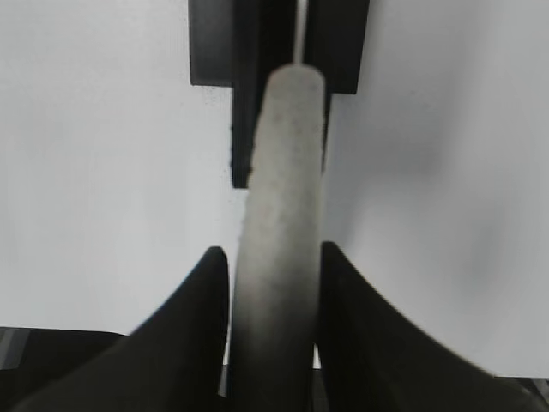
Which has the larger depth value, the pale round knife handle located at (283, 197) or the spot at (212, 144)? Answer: spot at (212, 144)
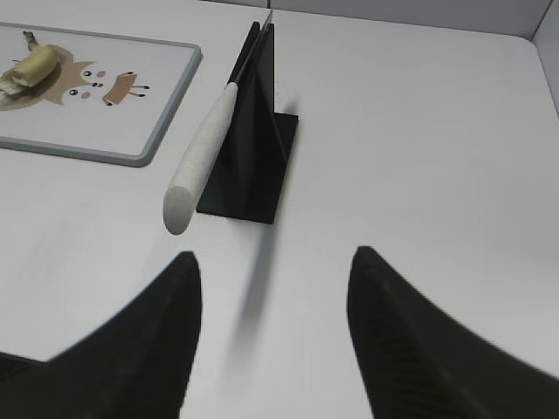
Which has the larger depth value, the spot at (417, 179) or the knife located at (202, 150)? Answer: spot at (417, 179)
